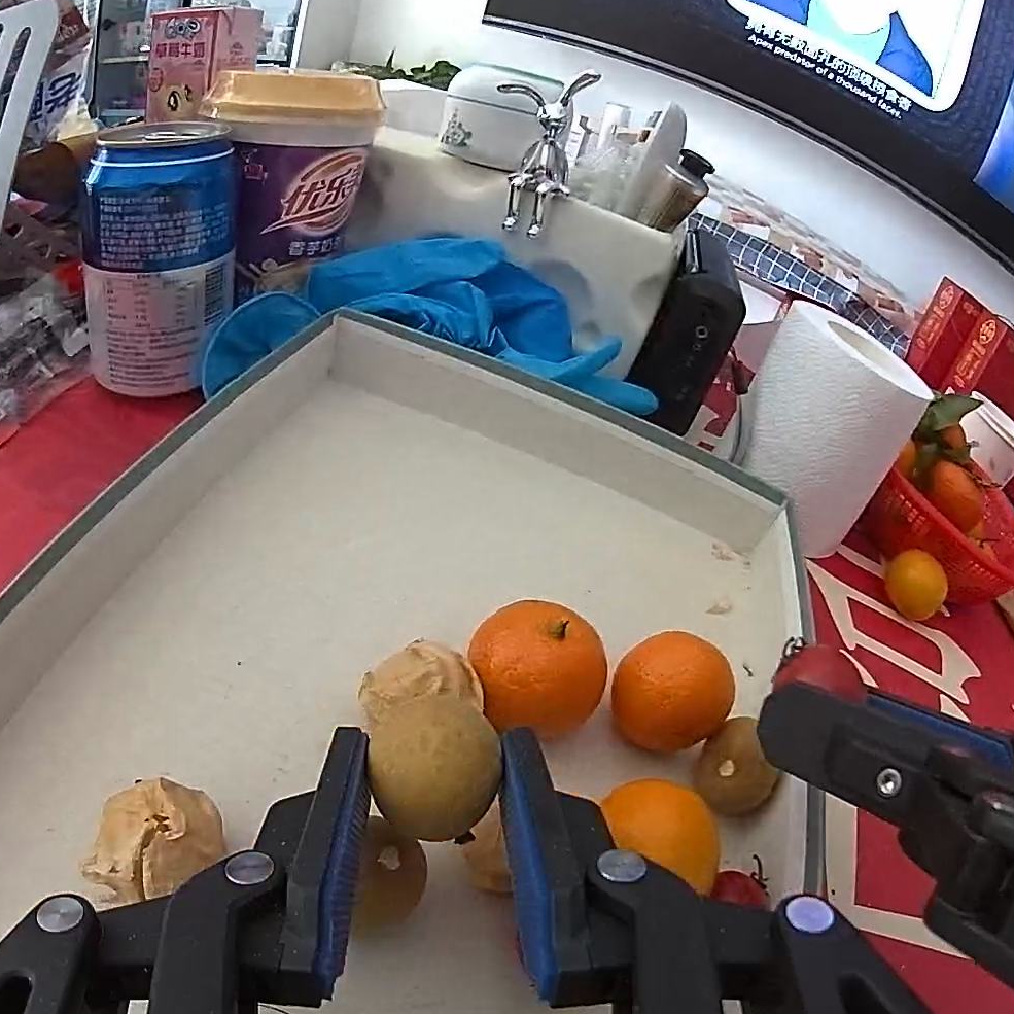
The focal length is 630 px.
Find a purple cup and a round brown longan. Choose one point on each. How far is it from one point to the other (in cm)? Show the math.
Purple cup: pixel (299, 175), depth ~ 21.3 cm
Round brown longan: pixel (434, 774), depth ~ 10.3 cm
Gap across the image ~ 20.6 cm
Depth gap = 21.3 - 10.3 = 11.0 cm
Total distance = sqrt(gap across the image**2 + depth gap**2) = sqrt(20.6**2 + 11.0**2) = 23.4 cm
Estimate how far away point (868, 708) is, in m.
0.099
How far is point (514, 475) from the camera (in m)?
0.249
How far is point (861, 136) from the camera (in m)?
1.058
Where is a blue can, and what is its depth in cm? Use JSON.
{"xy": [156, 257], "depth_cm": 19.2}
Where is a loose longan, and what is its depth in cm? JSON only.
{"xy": [736, 777], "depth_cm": 15.4}
